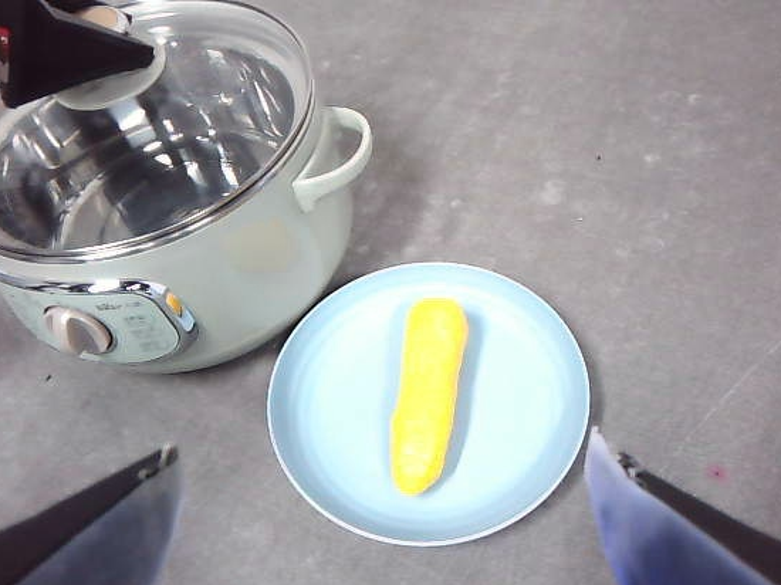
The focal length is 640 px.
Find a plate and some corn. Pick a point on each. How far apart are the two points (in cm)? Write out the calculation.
Plate: at (520, 369), depth ≈ 41.6 cm
Corn: at (428, 391), depth ≈ 38.3 cm
Difference across the image ≈ 6.3 cm
Depth difference = 41.6 − 38.3 = 3.3 cm
Straight-line distance = √(difference across the image² + depth difference²) = √(6.3² + 3.3²) = 7.1 cm
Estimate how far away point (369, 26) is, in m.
0.671
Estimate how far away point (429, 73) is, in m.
0.613
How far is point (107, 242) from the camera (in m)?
0.469
